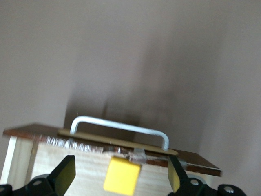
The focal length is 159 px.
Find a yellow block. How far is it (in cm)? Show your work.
Location: (122, 178)
Endpoints: (107, 172), (137, 180)
Span in pixels = sqrt((137 - 107)^2 + (180 - 172)^2) = 31 px
Actual span: about 5.1 cm
Depth = focal length * actual span / span in pixels = 159 * 5.1 / 31 = 26.2 cm
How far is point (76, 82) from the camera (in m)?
0.396
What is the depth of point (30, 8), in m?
0.379
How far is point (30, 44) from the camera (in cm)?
38.5
